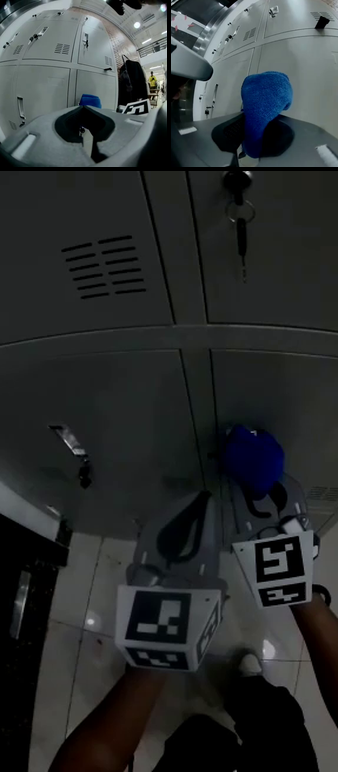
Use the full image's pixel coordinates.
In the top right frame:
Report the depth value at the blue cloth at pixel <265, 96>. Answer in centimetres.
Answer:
6.9 centimetres
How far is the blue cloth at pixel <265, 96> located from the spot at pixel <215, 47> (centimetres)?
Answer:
80.3 centimetres
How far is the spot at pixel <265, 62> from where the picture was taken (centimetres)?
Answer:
15.1 centimetres
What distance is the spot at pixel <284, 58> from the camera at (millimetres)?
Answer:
123 millimetres
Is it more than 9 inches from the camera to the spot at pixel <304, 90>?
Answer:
no
